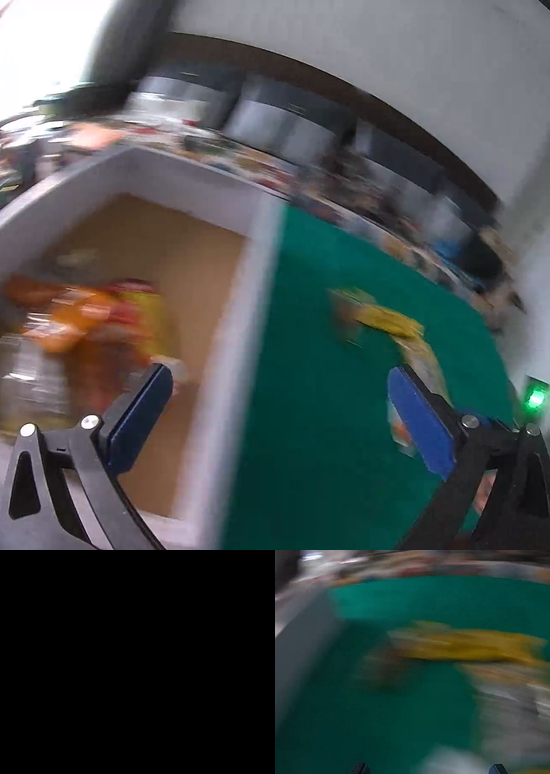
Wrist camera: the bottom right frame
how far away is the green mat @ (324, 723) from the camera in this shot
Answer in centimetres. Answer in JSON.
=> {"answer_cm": 22.7}
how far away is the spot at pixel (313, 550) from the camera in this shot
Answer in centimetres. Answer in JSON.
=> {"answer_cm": 130.0}
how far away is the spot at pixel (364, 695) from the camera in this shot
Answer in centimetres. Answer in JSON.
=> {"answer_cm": 24.7}
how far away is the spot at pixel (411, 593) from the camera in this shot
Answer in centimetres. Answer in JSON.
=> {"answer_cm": 44.2}
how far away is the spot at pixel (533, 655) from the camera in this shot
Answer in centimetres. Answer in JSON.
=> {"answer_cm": 24.8}
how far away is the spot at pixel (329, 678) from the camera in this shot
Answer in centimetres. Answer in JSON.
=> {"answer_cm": 28.5}
